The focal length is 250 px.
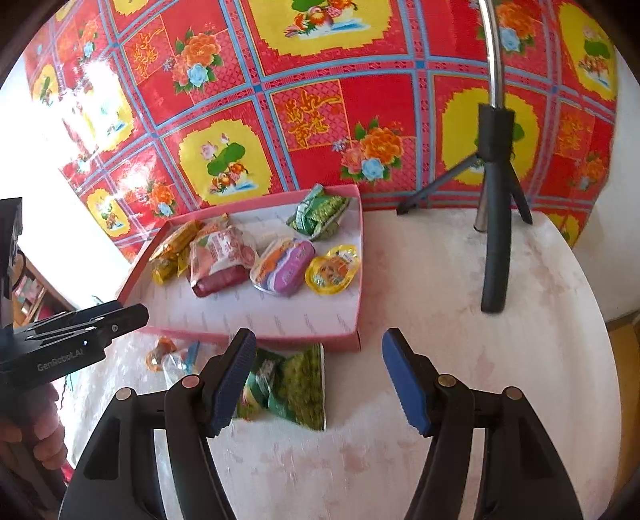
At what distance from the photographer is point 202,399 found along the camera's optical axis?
67 millimetres

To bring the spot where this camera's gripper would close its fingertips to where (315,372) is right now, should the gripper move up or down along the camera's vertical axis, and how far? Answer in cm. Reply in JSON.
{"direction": "down", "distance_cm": 3.0}

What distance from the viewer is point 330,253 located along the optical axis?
0.207 metres

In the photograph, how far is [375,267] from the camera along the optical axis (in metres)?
0.215

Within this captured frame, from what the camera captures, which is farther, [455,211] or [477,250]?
[455,211]

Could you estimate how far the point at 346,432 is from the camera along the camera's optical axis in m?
0.130

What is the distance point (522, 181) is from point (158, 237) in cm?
47.4

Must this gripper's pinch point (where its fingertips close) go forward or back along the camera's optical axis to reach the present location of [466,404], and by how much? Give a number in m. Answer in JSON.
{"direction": "back", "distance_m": 0.070}

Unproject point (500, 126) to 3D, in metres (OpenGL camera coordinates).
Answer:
(0.128, 0.101, -0.119)

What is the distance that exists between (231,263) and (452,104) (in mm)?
253

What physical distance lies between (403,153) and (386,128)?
0.104 feet

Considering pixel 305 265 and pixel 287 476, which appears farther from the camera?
pixel 305 265

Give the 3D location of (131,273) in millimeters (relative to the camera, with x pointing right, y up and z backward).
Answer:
(-245, -7, -246)

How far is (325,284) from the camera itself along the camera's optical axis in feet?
0.631

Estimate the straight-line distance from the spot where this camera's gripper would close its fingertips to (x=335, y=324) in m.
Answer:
0.056

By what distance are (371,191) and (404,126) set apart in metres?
0.082

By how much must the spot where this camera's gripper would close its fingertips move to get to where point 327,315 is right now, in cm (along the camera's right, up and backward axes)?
(0.4, -0.1, -6.1)

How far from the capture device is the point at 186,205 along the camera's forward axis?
0.978 ft

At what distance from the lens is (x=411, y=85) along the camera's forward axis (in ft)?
0.525

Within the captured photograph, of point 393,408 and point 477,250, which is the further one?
point 477,250

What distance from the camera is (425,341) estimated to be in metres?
0.160

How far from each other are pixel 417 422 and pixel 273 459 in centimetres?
11.4

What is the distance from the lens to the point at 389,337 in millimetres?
101

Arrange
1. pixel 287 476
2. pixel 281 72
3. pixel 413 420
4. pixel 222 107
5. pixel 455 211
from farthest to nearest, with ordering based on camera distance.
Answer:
pixel 455 211
pixel 222 107
pixel 281 72
pixel 287 476
pixel 413 420

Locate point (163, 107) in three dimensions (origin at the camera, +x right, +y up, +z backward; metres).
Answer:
(-0.177, 0.178, -0.187)

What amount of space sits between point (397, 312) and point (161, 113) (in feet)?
1.044

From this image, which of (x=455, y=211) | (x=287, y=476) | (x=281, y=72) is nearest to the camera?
(x=287, y=476)
